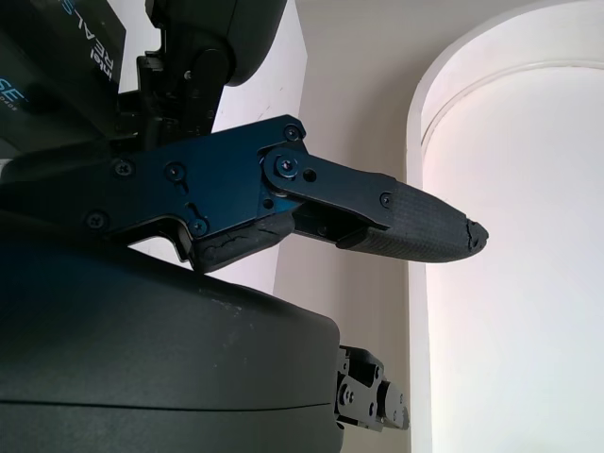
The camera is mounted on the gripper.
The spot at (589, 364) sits 541 mm from the camera.
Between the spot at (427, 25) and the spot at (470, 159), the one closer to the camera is the spot at (470, 159).
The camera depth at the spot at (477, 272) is 633 mm.
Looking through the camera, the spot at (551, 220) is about 619 mm away.
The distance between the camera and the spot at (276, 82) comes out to 705 mm.
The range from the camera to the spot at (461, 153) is 713 mm.
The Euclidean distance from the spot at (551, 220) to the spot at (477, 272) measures 150 mm.
